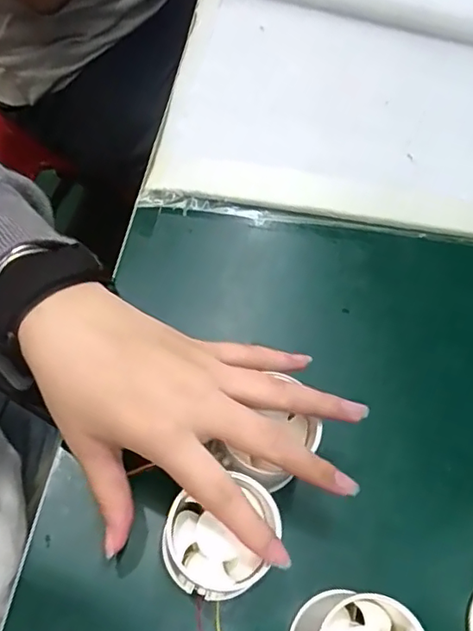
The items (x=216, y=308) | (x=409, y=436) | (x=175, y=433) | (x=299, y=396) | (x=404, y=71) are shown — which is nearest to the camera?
(x=175, y=433)

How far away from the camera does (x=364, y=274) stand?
0.37 m

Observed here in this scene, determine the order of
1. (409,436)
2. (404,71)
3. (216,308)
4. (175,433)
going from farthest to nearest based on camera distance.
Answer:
(404,71), (216,308), (409,436), (175,433)

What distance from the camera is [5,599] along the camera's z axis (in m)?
0.40

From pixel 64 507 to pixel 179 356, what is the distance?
114 mm

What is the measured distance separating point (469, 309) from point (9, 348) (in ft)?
0.92

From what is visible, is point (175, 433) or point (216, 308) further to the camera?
point (216, 308)

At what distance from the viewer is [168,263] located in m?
0.38

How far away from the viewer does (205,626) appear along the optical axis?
27.9 cm

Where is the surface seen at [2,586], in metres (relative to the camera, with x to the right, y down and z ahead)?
(-0.165, 0.192, 0.398)

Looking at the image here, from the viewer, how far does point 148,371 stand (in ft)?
0.82

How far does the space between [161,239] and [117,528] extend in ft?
0.62

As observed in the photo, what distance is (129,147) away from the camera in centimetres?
72.6

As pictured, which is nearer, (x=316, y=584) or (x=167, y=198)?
(x=316, y=584)

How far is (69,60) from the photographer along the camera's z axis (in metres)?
0.71

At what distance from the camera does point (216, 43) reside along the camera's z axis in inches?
18.03

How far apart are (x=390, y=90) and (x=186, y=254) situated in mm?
217

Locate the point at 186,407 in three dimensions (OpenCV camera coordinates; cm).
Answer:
(-2.2, 4.1, 24.9)

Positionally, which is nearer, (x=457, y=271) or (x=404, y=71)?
(x=457, y=271)

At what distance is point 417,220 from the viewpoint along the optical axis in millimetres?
406

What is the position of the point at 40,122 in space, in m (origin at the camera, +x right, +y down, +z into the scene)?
(-0.252, -0.247, 0.743)

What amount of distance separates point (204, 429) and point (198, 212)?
0.625 ft

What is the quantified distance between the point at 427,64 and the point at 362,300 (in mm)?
240
